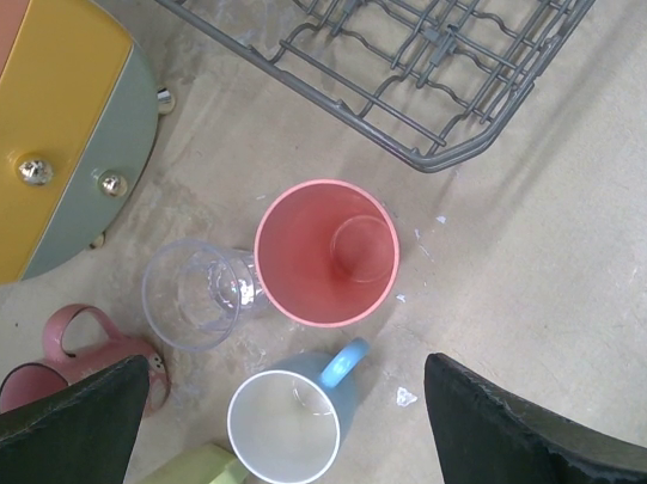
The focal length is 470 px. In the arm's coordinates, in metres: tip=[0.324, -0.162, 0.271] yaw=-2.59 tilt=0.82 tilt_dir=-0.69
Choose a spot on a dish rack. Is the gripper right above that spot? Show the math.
Dish rack: pixel (428, 73)
Going straight down, the gripper lands at: (367, 316)
Offset right in the picture ≈ 0.023 m
Offset up in the picture ≈ 0.175 m
Picture right, in the arm's axes = (cos(yaw), sin(yaw)) = (cos(-2.59), sin(-2.59)) = (-0.852, -0.524)
Picture up, in the arm's axes = (-sin(yaw), cos(yaw)) = (0.524, -0.852)
Move = offset right × picture right + offset up × picture up = 0.023 × (-0.852, -0.524) + 0.175 × (0.524, -0.852) = (0.072, -0.161) m
Target = tip + move = (0.324, -0.162) + (0.072, -0.161) = (0.396, -0.323) m
Length of the move = √(0.072² + (-0.161)²) = 0.176 m
Lined up (within 0.02 m)? 0.176 ≥ 0.02, so no
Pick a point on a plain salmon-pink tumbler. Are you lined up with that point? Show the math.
Plain salmon-pink tumbler: pixel (327, 255)
Going straight down, the gripper lands at: (367, 316)
Offset right in the picture ≈ -0.058 m
Offset up in the picture ≈ 0.035 m
Picture right, in the arm's axes = (cos(yaw), sin(yaw)) = (cos(-2.59), sin(-2.59)) = (-0.852, -0.524)
Picture up, in the arm's axes = (-sin(yaw), cos(yaw)) = (0.524, -0.852)
Move = offset right × picture right + offset up × picture up = -0.058 × (-0.852, -0.524) + 0.035 × (0.524, -0.852) = (0.068, 0.001) m
Target = tip + move = (0.324, -0.162) + (0.068, 0.001) = (0.392, -0.161) m
Length of the move = √(0.068² + 0.001²) = 0.068 m
Lined up (within 0.02 m)? 0.068 ≥ 0.02, so no
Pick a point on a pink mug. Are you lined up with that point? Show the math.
Pink mug: pixel (61, 368)
Going straight down, the gripper lands at: (367, 316)
Offset right in the picture ≈ -0.243 m
Offset up in the picture ≈ -0.053 m
Picture right, in the arm's axes = (cos(yaw), sin(yaw)) = (cos(-2.59), sin(-2.59)) = (-0.852, -0.524)
Picture up, in the arm's axes = (-sin(yaw), cos(yaw)) = (0.524, -0.852)
Move = offset right × picture right + offset up × picture up = -0.243 × (-0.852, -0.524) + (-0.053) × (0.524, -0.852) = (0.179, 0.172) m
Target = tip + move = (0.324, -0.162) + (0.179, 0.172) = (0.503, 0.010) m
Length of the move = √(0.179² + 0.172²) = 0.248 m
Lined up (within 0.02 m)? 0.248 ≥ 0.02, so no
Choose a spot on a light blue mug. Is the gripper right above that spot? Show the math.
Light blue mug: pixel (290, 414)
Going straight down, the gripper lands at: (367, 316)
Offset right in the picture ≈ -0.095 m
Offset up in the picture ≈ -0.107 m
Picture right, in the arm's axes = (cos(yaw), sin(yaw)) = (cos(-2.59), sin(-2.59)) = (-0.852, -0.524)
Picture up, in the arm's axes = (-sin(yaw), cos(yaw)) = (0.524, -0.852)
Move = offset right × picture right + offset up × picture up = -0.095 × (-0.852, -0.524) + (-0.107) × (0.524, -0.852) = (0.025, 0.141) m
Target = tip + move = (0.324, -0.162) + (0.025, 0.141) = (0.349, -0.021) m
Length of the move = √(0.025² + 0.141²) = 0.143 m
Lined up (within 0.02 m)? 0.143 ≥ 0.02, so no
